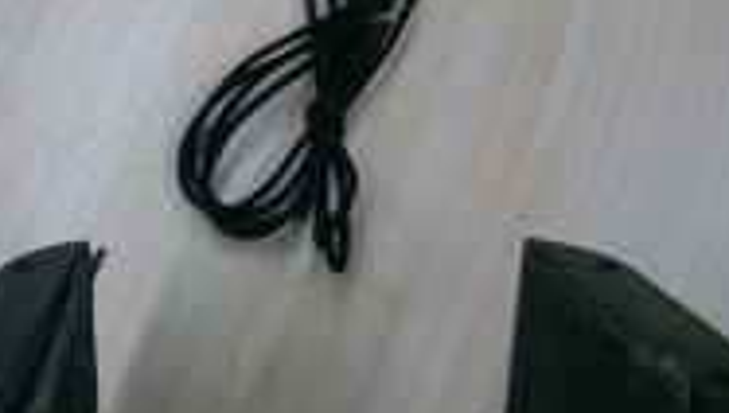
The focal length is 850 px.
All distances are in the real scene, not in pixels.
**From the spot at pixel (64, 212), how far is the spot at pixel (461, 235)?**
6.3 centimeters

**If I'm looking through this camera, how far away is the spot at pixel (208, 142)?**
13.4 centimeters

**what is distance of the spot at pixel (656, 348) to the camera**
7.7 centimeters

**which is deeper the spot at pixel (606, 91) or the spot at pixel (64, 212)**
the spot at pixel (606, 91)

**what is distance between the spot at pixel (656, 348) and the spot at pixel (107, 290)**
8.1 centimeters

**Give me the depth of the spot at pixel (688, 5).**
15.7 centimeters

